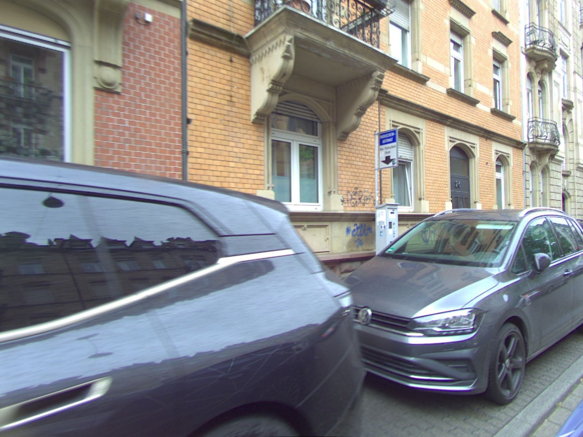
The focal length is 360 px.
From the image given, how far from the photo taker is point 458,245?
4893 mm

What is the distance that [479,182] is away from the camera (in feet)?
37.1

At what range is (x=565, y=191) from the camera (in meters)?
16.9

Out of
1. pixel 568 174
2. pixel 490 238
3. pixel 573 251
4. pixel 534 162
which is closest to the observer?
pixel 573 251

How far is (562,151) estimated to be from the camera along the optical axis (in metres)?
15.2

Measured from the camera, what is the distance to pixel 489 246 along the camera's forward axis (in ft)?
17.8

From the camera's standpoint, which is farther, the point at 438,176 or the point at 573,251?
the point at 438,176

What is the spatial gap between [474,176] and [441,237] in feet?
23.2

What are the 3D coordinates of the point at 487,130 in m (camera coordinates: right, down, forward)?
(6.22, -2.66, 11.08)

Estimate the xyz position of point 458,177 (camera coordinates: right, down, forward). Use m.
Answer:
(5.02, -1.18, 10.53)

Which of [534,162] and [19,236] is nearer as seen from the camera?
[19,236]

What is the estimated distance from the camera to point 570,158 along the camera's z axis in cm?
1720

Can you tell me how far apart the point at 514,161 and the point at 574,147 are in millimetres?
7655

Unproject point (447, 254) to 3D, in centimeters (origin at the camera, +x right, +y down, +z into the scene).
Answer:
(221, 49, 500)

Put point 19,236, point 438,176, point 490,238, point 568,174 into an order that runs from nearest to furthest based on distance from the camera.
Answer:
point 19,236 < point 490,238 < point 438,176 < point 568,174

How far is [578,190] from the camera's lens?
1721cm

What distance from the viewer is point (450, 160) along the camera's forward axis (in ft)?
38.0

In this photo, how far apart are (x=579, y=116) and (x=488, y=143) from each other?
10.2 meters

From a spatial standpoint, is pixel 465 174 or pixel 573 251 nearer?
pixel 573 251

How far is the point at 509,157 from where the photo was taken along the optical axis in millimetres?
12389

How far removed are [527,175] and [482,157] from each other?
140 inches

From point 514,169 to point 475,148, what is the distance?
285cm

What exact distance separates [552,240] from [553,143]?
41.1 ft
